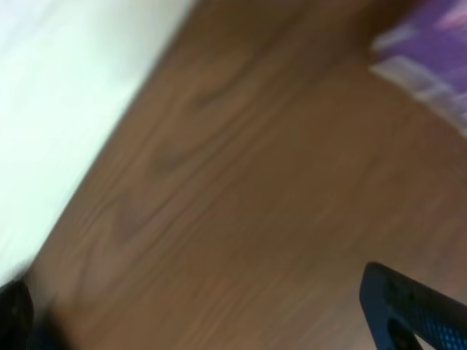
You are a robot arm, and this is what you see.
**Relative to my fingertips, how far to the side is the purple package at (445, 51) in cm?**
Right by 16.8 centimeters.

**Is the purple package beyond where the jaws end up after a 10 centimeters advance along their pointing direction? Return a boolean.**
True

**In the wrist cam view, is the purple package up or down from where the gripper points, and by how much in cm?**
Up by 5.9 centimeters.

